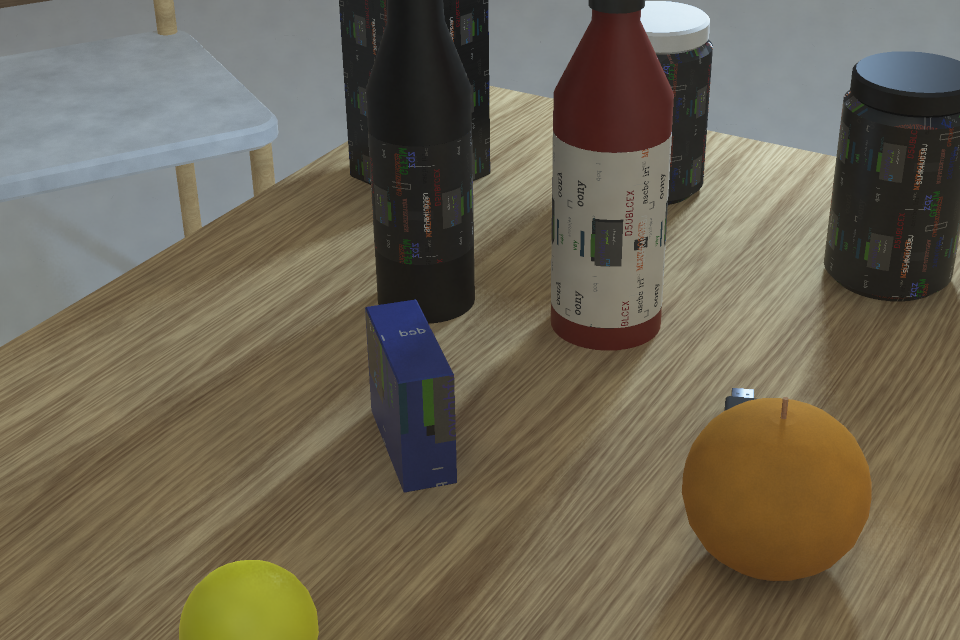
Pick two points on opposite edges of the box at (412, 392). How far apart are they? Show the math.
Physical size: about 9.9 cm
Endpoints: (406, 301), (419, 489)
Apparent size = sqrt((419 - 406)^2 + (489 - 301)^2) = 188 px
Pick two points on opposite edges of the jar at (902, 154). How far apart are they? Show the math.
Physical size: about 14.9 cm
Endpoints: (885, 300), (915, 52)
Apparent size = sqrt((915 - 885)^2 + (300 - 52)^2) = 250 px
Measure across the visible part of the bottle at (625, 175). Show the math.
Physical size: about 6.4 cm
Endpoints: (552, 174), (668, 176)
Apparent size = sqrt((668 - 552)^2 + (176 - 174)^2) = 116 px
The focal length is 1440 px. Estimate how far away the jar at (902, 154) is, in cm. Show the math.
Depth = focal length * physical size / apparent size = 1440 * 14.9 / 250 = 85.8 cm
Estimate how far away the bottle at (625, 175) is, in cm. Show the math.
Depth = focal length * physical size / apparent size = 1440 * 6.4 / 116 = 79.4 cm
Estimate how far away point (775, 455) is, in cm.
61.6
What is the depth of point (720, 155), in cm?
106.8
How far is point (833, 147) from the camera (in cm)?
280.3
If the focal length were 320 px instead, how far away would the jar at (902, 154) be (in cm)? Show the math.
Depth = focal length * physical size / apparent size = 320 * 14.9 / 250 = 19.1 cm
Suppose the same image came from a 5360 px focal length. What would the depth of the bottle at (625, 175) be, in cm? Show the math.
Depth = focal length * physical size / apparent size = 5360 * 6.4 / 116 = 295.7 cm
